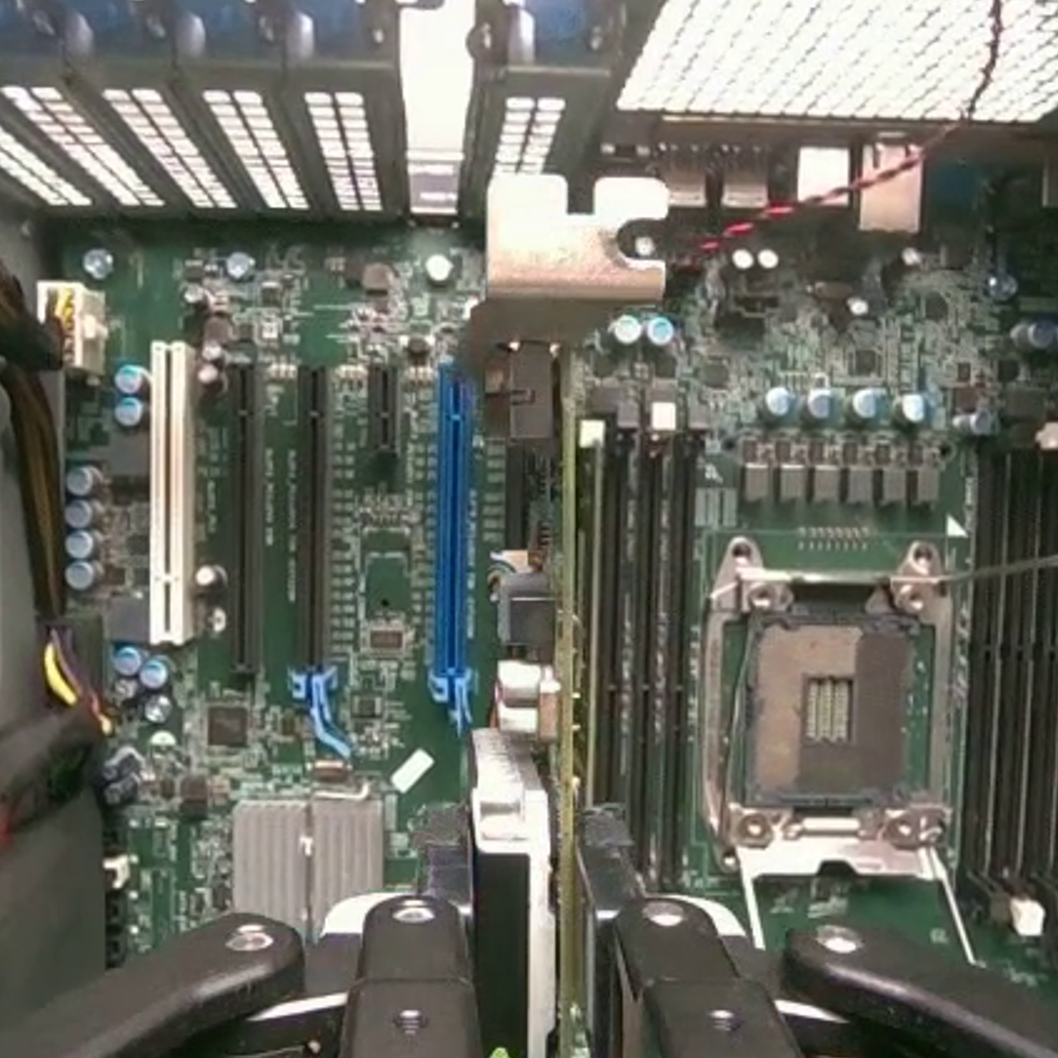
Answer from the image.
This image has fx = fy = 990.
Width of the processor socket greater than 46 mm? Write 1 for yes and 0 for no. 1
Can you estimate how far the processor socket at column 831, row 704 is from the gpu at column 516, row 869? ~201 mm
distance camera the gpu ~130 mm
